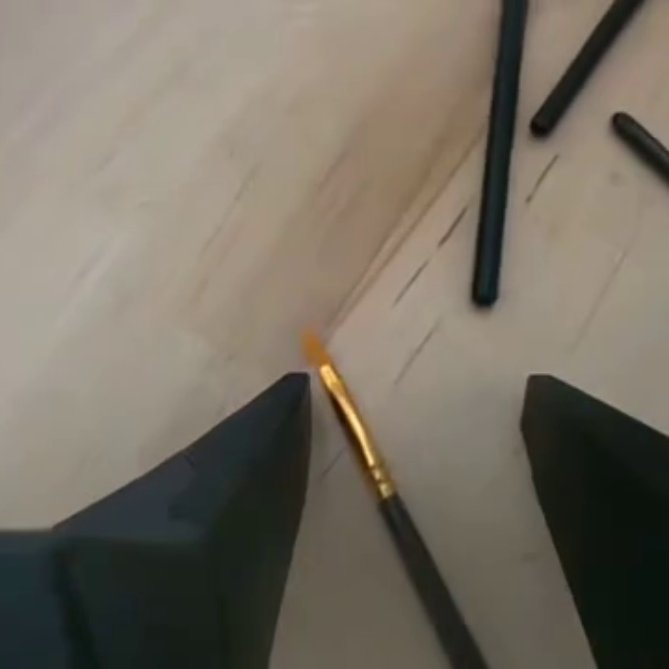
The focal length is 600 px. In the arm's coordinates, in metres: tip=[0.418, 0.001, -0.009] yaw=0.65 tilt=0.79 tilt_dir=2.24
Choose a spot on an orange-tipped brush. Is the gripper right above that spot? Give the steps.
Orange-tipped brush: at (372, 456)
Spot straight below the gripper: (428, 440)
Offset right in the picture ≈ -0.010 m
Offset up in the picture ≈ -0.004 m
Picture right, in the arm's axes = (cos(yaw), sin(yaw)) = (cos(0.65), sin(0.65)) = (0.796, 0.605)
Picture up, in the arm's axes = (-sin(yaw), cos(yaw)) = (-0.605, 0.796)
Move = offset right · picture right + offset up · picture up = -0.010 · (0.796, 0.605) + (-0.004) · (-0.605, 0.796) = (-0.006, -0.009) m
New position = tip + move = (0.418, 0.001) + (-0.006, -0.009) = (0.412, -0.008) m
Length of the move = √((-0.006)² + (-0.009)²) = 0.011 m
Lined up (within 0.02 m)? 0.011 < 0.02, so yes
